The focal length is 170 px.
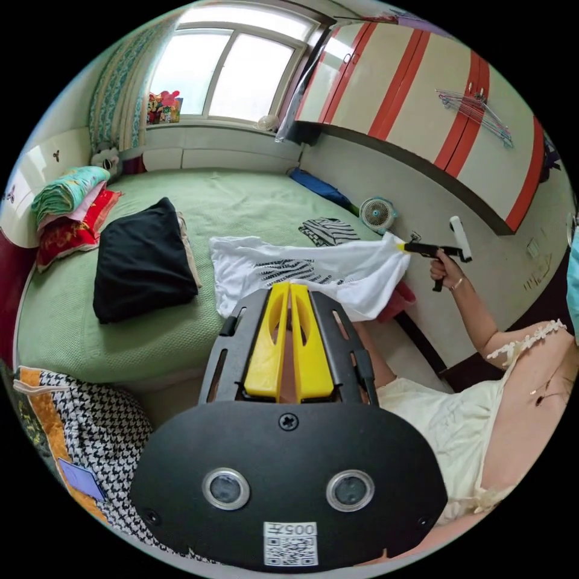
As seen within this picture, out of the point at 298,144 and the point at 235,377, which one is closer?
the point at 235,377

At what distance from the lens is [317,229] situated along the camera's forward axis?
836mm

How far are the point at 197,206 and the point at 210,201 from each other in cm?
11.5

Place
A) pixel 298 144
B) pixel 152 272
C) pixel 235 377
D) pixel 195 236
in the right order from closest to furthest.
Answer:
pixel 235 377
pixel 152 272
pixel 195 236
pixel 298 144

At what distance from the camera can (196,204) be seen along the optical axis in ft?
2.605

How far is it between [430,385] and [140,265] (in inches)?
84.13

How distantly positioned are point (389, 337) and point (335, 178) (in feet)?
5.750

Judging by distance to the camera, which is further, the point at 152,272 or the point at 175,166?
the point at 175,166

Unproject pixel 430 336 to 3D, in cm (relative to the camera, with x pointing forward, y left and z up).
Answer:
(127.8, -134.5, -41.9)

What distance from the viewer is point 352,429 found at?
4.4 cm

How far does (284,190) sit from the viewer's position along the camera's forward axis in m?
1.359

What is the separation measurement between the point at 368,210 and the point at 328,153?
949mm

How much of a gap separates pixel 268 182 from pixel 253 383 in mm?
1764

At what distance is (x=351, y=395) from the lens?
0.060 metres

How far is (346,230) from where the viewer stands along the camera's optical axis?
0.913 m

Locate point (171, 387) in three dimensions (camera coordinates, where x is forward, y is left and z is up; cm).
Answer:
(63.3, 59.8, -46.7)

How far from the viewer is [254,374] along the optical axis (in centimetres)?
6.7

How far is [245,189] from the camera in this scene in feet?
3.788

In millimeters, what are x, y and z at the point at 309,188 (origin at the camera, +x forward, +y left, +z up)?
(1593, -191, 1117)

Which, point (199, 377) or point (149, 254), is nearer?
point (149, 254)

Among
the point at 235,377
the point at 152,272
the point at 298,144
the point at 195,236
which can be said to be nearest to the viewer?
the point at 235,377

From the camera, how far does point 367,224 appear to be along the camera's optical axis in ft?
4.388

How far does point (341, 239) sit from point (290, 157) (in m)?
1.757
